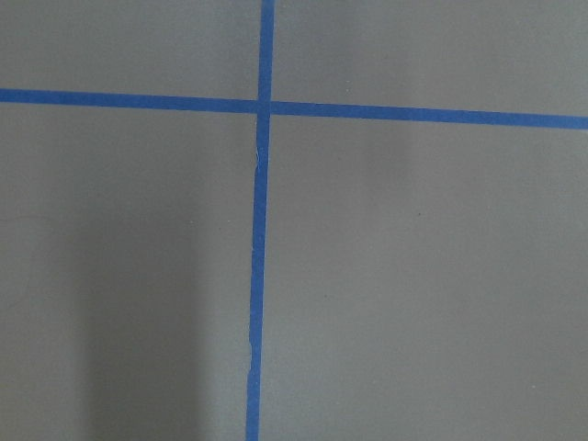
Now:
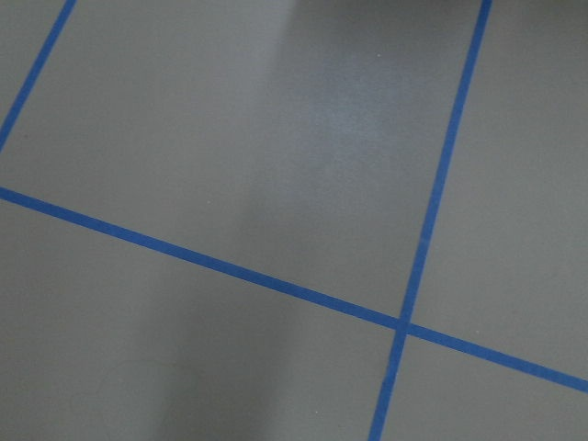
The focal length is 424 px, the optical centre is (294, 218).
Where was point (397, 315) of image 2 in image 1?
[256, 97]
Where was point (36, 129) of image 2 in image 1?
out of view
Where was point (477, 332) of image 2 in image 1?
[347, 91]
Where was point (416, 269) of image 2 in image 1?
[264, 38]
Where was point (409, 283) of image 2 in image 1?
[260, 56]
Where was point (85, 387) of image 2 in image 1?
out of view
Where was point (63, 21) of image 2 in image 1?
out of view
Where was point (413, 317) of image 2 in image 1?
[273, 93]
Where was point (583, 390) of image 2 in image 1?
[471, 122]
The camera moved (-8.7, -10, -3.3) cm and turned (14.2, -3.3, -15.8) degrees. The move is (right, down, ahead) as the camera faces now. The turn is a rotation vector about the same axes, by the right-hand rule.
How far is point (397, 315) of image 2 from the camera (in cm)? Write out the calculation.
Match in image 1: (256, 97)
Lens distortion: small
Without the rotation = (256, 97) rotated by (-14.2, 3.3, 15.8) degrees = (300, 202)
Parallax in y = 202 - 315 = -113 px
Pixels from centre = 202 - 218 = -16 px
Depth = (focal length · move down - pixels from centre · move ahead) / parallax = (424 · (-10) - (-16) · (-3.3)) / (-113) = (-4240 - 52.8) / (-113) = -4292.8 / (-113) = 38.0 cm
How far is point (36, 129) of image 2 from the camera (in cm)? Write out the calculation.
Match in image 1: out of view, so can't triangulate
Estimated depth ≈ 39.6 cm
